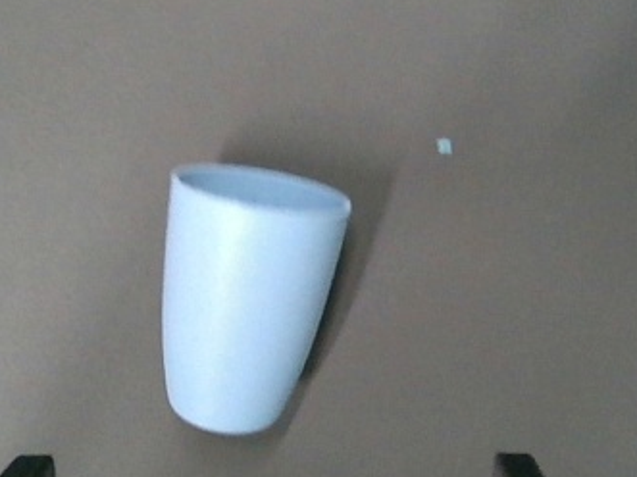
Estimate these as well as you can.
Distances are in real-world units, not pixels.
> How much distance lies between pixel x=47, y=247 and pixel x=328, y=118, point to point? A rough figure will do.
About 0.15 metres
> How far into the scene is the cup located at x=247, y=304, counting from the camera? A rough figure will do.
About 0.30 metres
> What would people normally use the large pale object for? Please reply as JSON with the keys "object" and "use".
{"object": "cup", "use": "holding drinks"}
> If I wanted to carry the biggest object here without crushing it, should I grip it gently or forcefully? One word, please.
Gently
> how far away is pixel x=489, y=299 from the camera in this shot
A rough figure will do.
About 0.37 metres
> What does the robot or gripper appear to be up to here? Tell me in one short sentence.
It seems to be positioned over a cup, perhaps to pick it up.
